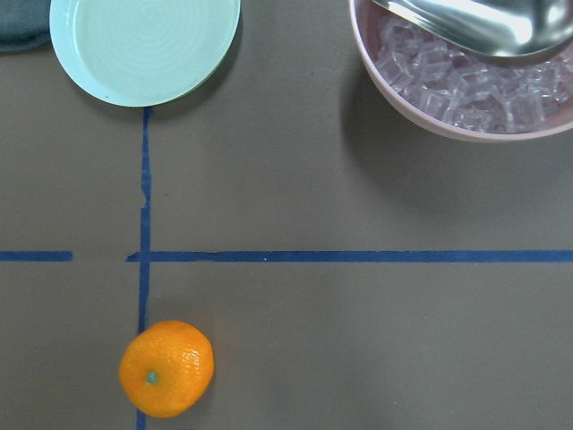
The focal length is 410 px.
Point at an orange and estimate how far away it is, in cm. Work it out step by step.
Location: (167, 363)
Endpoints: (136, 337), (197, 398)
Size in pixels = sqrt((197 - 136)^2 + (398 - 337)^2) = 86 px
Actual size: about 7.0 cm
Distance from the camera = focal length * actual size / size in pixels = 410 * 7.0 / 86 = 33.4 cm
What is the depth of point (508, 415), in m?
0.342
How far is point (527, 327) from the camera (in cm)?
34.5
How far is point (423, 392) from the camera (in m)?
0.351
